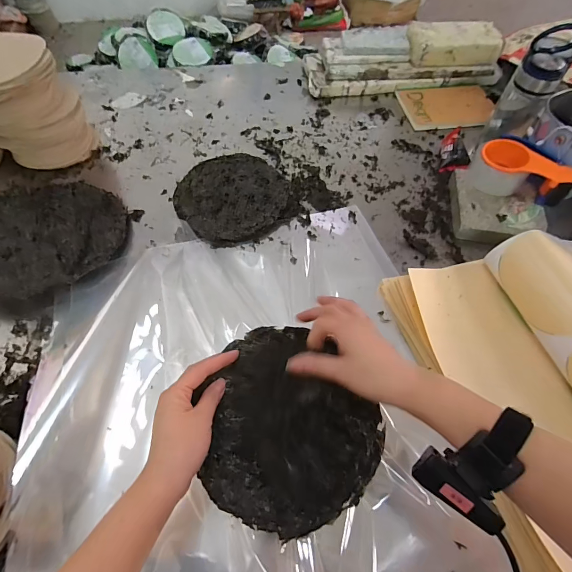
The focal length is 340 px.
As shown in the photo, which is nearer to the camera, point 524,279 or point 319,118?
point 524,279

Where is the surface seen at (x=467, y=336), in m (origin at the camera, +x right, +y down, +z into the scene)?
(0.256, 0.071, 0.481)

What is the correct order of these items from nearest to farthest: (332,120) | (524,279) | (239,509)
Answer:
(239,509), (524,279), (332,120)

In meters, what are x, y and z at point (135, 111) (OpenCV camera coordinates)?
(-0.336, -0.389, 0.761)

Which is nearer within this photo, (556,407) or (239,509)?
(239,509)

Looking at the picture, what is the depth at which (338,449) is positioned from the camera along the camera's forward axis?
344 millimetres

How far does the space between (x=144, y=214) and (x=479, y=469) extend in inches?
23.38

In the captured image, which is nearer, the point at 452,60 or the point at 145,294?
the point at 145,294

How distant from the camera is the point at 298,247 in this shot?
0.569 metres

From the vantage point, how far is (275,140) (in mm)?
725

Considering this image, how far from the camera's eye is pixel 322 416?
1.142 feet

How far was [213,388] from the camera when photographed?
0.357 m

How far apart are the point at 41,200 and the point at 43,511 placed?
0.449m

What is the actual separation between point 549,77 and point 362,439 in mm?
618

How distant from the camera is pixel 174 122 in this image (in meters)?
0.747

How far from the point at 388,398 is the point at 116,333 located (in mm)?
368

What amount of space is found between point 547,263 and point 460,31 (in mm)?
620

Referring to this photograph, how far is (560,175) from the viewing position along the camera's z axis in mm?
551

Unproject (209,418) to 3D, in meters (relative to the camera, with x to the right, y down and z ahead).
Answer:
(-0.074, 0.128, 0.328)

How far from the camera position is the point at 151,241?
1.897 feet

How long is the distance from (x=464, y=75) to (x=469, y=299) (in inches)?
24.18

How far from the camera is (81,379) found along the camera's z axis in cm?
44.1

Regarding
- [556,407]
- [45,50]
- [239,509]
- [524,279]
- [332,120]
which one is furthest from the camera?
[332,120]
